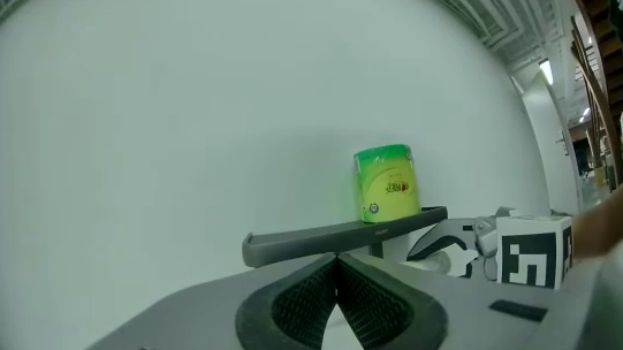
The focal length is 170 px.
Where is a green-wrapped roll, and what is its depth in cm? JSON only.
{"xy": [386, 182], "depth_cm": 22.7}
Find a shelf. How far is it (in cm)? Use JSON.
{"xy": [335, 241], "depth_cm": 16.5}
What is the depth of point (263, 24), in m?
0.291
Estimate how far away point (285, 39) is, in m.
0.304
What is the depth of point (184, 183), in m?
0.195
